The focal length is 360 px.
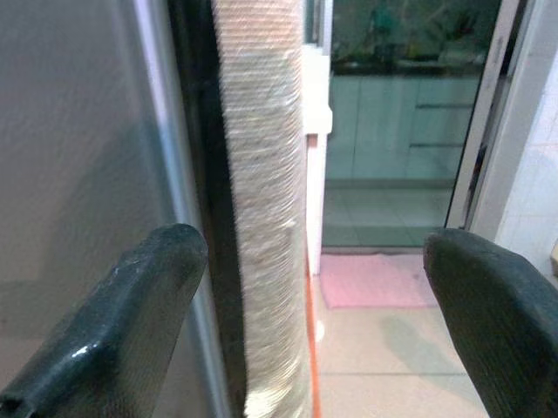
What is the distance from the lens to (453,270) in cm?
8.4

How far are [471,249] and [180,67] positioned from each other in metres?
0.089

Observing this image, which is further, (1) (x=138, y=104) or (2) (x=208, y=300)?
(2) (x=208, y=300)

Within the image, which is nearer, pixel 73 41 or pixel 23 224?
pixel 73 41

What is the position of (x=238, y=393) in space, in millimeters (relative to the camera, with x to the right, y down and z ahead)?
(-20, 86, 160)

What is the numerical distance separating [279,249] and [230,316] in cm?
3.4

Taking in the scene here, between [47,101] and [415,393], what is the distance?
1.091m

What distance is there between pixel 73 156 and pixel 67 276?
5.0 centimetres

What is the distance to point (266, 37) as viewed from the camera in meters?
0.099

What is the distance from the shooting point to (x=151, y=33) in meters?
0.097

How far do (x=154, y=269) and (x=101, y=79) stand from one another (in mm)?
63

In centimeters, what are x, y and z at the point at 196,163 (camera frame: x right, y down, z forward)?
(-2.7, -1.4, 11.1)

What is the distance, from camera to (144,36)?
97mm

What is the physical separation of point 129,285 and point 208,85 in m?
0.060

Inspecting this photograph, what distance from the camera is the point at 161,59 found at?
0.100 meters

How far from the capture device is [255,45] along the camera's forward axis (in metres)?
0.098

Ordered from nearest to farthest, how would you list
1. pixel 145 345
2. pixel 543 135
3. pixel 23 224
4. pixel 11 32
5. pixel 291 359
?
pixel 145 345
pixel 11 32
pixel 23 224
pixel 291 359
pixel 543 135

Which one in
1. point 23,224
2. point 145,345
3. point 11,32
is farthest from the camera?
point 23,224

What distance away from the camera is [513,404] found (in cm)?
6.5

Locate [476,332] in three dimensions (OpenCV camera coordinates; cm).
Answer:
(4.2, 2.7, 7.5)

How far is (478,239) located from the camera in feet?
0.281

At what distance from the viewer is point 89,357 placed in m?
0.055

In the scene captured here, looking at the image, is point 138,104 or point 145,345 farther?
point 138,104
